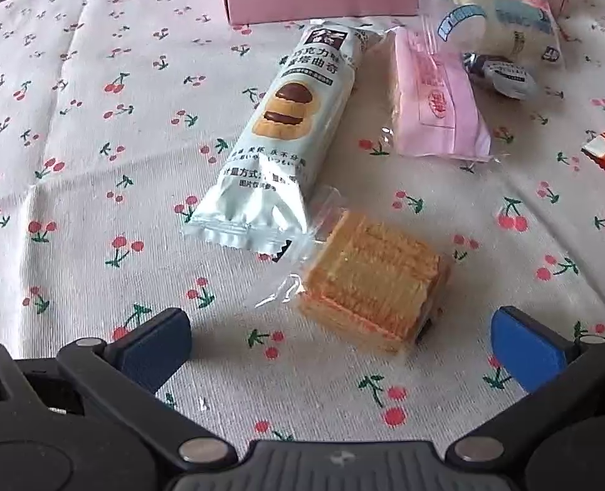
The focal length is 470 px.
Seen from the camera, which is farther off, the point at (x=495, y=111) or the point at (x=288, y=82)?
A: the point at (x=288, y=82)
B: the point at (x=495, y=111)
B: the point at (x=495, y=111)
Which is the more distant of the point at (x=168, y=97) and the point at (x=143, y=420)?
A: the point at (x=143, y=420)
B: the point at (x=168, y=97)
B: the point at (x=168, y=97)
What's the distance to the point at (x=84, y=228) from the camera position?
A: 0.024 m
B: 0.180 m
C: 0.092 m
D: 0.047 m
B: 0.180 m
